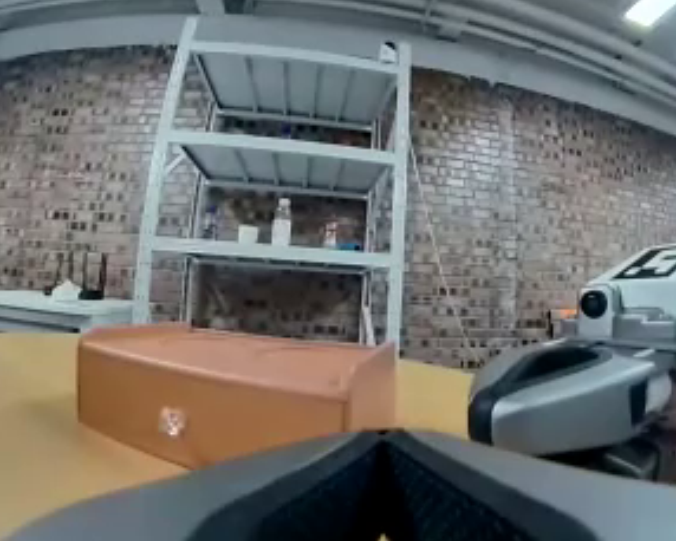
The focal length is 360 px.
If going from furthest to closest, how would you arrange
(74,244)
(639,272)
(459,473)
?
1. (74,244)
2. (639,272)
3. (459,473)

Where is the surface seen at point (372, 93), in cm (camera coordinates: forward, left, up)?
(151.0, -14.7, 81.0)

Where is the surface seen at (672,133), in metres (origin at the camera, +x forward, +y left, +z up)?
(1.920, -2.509, 1.037)

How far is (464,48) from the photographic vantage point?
1.901m

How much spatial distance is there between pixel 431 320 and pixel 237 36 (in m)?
1.970

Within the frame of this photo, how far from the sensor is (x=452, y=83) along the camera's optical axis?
190.8 cm

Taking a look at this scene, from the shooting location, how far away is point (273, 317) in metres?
1.793

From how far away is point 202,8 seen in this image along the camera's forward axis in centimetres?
178.5

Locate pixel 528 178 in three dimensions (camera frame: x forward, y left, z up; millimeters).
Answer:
(1863, -1105, 540)

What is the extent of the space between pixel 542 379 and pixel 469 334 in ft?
5.823

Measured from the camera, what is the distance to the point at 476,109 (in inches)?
74.64

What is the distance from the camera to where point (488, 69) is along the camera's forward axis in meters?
1.892

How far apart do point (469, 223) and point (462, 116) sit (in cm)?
64.6

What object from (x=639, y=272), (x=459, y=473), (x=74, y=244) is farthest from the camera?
(x=74, y=244)

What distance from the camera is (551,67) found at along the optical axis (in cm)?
191.8

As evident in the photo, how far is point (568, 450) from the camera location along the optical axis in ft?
0.394

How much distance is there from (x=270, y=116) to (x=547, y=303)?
184.7cm

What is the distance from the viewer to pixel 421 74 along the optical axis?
1910 mm

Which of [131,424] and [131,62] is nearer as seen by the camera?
[131,424]

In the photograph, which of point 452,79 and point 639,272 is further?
point 452,79

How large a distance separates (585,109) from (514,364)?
2.614 m

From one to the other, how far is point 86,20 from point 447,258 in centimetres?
270.9
